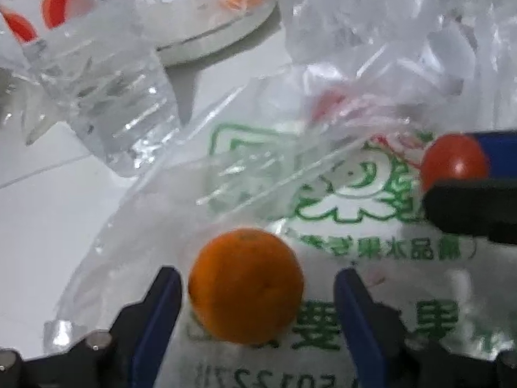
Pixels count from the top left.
Q1. Before I pick it up, is the orange wider than 2cm? Write 1 for yes and 0 for no.
A1. 1

Q2. Using depth, how far is the orange seen at (246,285) from the printed plastic bag seen at (313,387)? No need to be exact.
A2. It comes to 5cm.

Q3. What depth does the camera see the orange at? No need to be exact.
A3. It's about 11cm away.

